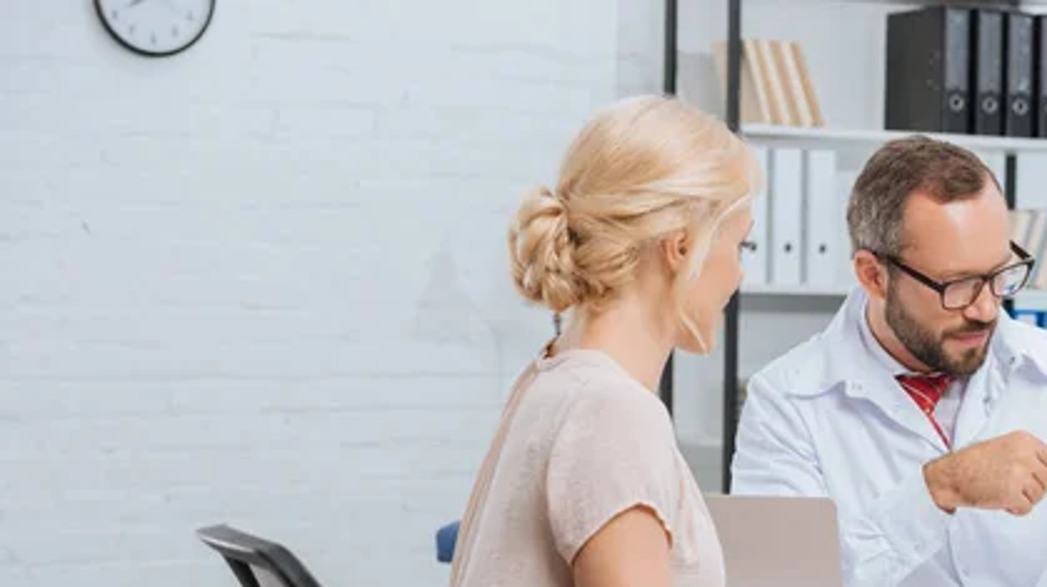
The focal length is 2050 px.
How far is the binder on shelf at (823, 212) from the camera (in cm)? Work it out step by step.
Edges: (821, 149), (821, 289)
Physical size ≈ 32.6 cm
Size in pixels = 289 − 149 = 140 px
Depth = focal length × physical size ÷ size in pixels = 2050 × 32.6 ÷ 140 = 477.4 cm
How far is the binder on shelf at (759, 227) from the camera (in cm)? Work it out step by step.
Edges: (756, 145), (753, 289)
Physical size ≈ 33.1 cm
Size in pixels = √((756 − 753)² + (289 − 145)²) = 144 px
Depth = focal length × physical size ÷ size in pixels = 2050 × 33.1 ÷ 144 = 471.2 cm
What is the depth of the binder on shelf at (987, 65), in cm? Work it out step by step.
Edges: (990, 10), (987, 135)
Physical size ≈ 29.6 cm
Size in pixels = √((990 − 987)² + (135 − 10)²) = 125 px
Depth = focal length × physical size ÷ size in pixels = 2050 × 29.6 ÷ 125 = 485.4 cm
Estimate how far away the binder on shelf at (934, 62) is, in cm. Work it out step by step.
Edges: (928, 7), (928, 132)
Physical size ≈ 29.8 cm
Size in pixels = 132 − 7 = 125 px
Depth = focal length × physical size ÷ size in pixels = 2050 × 29.8 ÷ 125 = 488.7 cm
